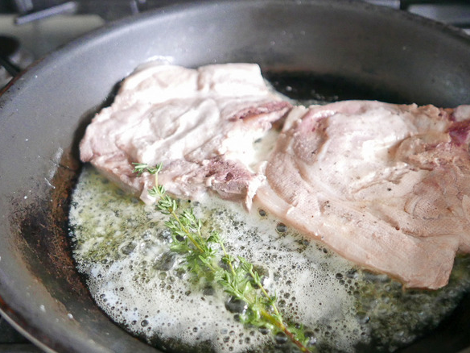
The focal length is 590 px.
Question: I need to know: is the pink meat @ column 388, row 185 over 39 cm from the camera?
Answer: no

Question: What's the distance to the green herb @ column 222, row 266 from the camera position (cm)?
Answer: 27.4 cm

Question: Guess how far the surface at column 370, row 193 is from the lens. [cm]
Answer: 27.9 cm

Question: What depth would a depth sensor at the camera report for the surface at column 55, row 230 (cm)?
Answer: 28.2 cm

